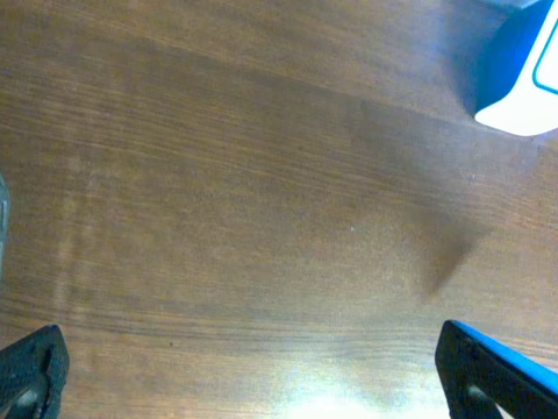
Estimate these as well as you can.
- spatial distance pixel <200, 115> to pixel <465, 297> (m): 0.360
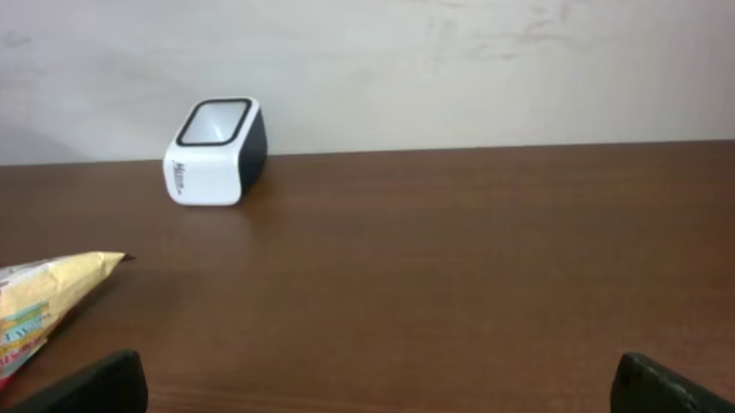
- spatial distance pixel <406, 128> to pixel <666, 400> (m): 0.558
